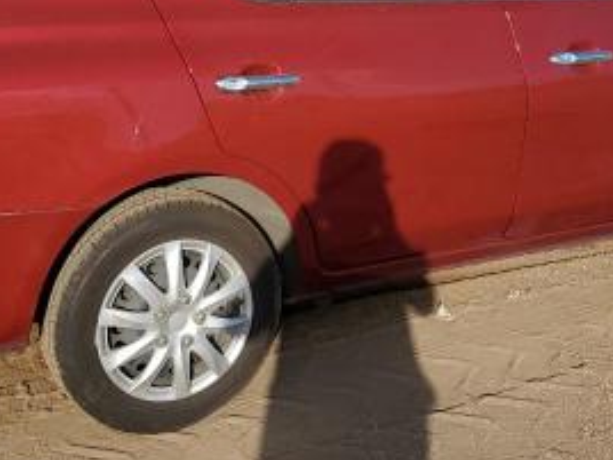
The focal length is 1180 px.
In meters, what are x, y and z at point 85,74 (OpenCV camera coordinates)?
(-0.58, -0.41, 3.08)

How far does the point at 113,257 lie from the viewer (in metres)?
3.19

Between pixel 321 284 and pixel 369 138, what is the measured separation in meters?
0.49

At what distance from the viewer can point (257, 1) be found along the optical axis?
3364mm

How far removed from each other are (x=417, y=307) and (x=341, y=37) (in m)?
1.23

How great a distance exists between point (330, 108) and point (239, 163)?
1.05ft

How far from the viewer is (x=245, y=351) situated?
3.51 m

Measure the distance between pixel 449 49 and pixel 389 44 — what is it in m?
0.21

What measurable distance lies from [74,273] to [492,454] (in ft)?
4.17

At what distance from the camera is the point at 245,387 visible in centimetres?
371

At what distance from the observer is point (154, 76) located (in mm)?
3160

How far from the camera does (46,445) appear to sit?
3.43 metres

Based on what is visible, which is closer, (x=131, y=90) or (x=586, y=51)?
(x=131, y=90)

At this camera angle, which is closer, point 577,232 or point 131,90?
point 131,90

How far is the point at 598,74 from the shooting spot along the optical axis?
383 cm

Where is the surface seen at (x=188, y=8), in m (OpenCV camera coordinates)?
(-0.33, -0.62, 3.26)

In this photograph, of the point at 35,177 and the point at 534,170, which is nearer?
the point at 35,177

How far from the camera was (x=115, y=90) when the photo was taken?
311cm

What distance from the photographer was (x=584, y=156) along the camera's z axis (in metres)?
3.91

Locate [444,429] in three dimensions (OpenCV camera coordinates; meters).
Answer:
(0.40, 0.58, 3.52)

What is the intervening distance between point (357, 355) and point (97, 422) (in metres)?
0.92
